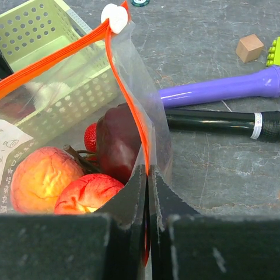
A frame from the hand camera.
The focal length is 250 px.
What is the depth value of the spot at pixel (183, 51), in mm? Use a full sentence. The camera depth at the spot at pixel (183, 51) is 456 millimetres.
I'm wondering how far the spot at pixel (125, 182) is from the spot at pixel (227, 234). Give it in mm. Use a full sentence. The 3D distance between the spot at pixel (227, 234) and the spot at pixel (125, 182) comes to 192 millimetres.
i need the depth for the spot at pixel (155, 161)
Give it in mm. Use a full sentence. In camera coordinates, the spot at pixel (155, 161) has a depth of 144 millimetres.
What distance separates the spot at pixel (125, 182) from the camera, in mm? Use a full sentence. By my estimate, the spot at pixel (125, 182) is 221 millimetres from the camera.
What's the depth of the spot at pixel (103, 259) in this frame, in mm? Use a full sentence. The estimated depth of the spot at pixel (103, 259) from the camera is 32 millimetres.
How much is the distance from the spot at pixel (155, 161) to the spot at pixel (103, 259), in mm? Use a full sentence. The Euclidean distance from the spot at pixel (155, 161) to the spot at pixel (103, 259) measures 112 millimetres.
Compare the depth of the spot at pixel (238, 35) and the spot at pixel (227, 234). Which is farther? Use a full sentence. Comparing the spot at pixel (238, 35) with the spot at pixel (227, 234), the object at greater depth is the spot at pixel (238, 35).
